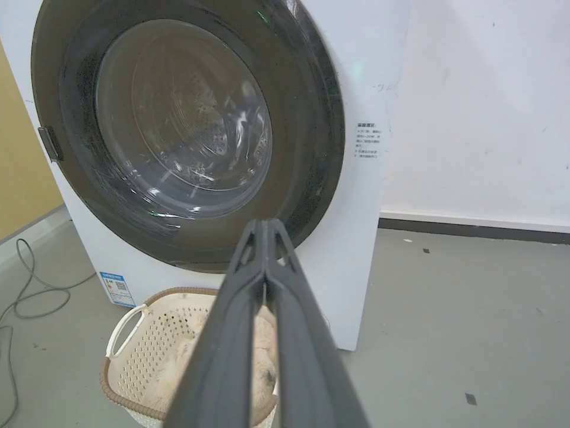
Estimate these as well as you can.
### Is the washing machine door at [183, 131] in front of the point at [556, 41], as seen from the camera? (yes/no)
yes

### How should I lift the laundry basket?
Grip it by its handles and keep it level so the contents don't spill out.

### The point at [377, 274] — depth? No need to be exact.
I'd estimate 854 millimetres.

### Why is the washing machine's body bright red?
The washing machine's body is actually white, not red.

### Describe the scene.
A white front-loading washing machine with a large dark-rimmed round door stands on a grey floor near a white wall. A cream basket with a brown rim sits in front of it, holding something pale and soft, partly hidden by the grey gripper. A grey cable lies on the floor to the left.

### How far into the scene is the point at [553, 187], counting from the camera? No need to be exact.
I'd say 864 millimetres.

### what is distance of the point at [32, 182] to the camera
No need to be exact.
Approximately 989 millimetres.

